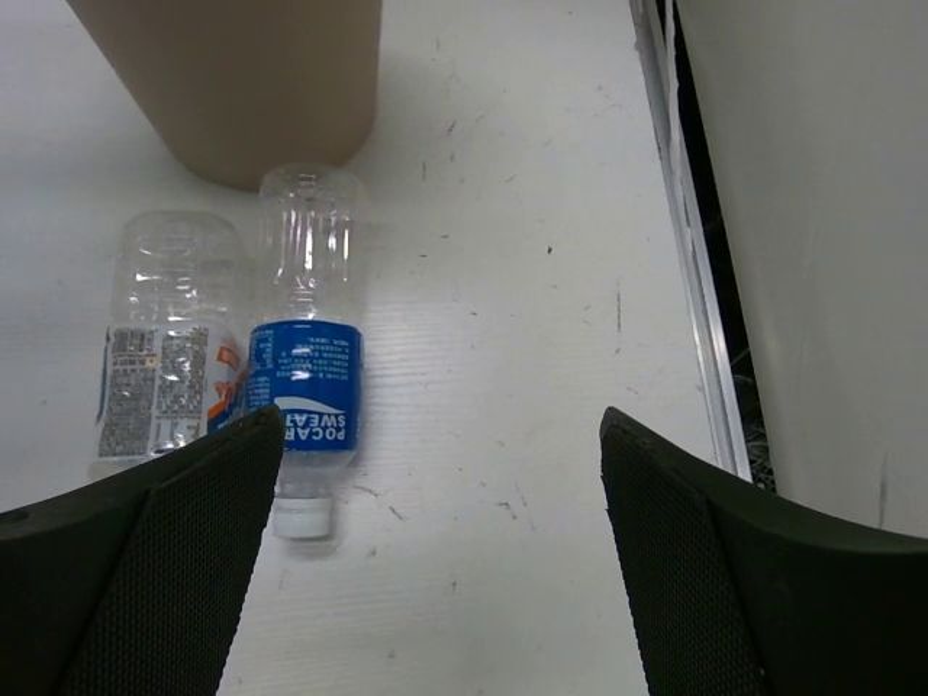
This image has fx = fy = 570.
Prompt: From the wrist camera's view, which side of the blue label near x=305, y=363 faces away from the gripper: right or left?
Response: left

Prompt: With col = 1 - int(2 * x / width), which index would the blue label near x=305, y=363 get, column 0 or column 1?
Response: column 1

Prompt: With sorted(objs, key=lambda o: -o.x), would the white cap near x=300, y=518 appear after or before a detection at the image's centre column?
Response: after

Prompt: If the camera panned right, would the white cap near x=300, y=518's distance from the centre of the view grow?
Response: yes

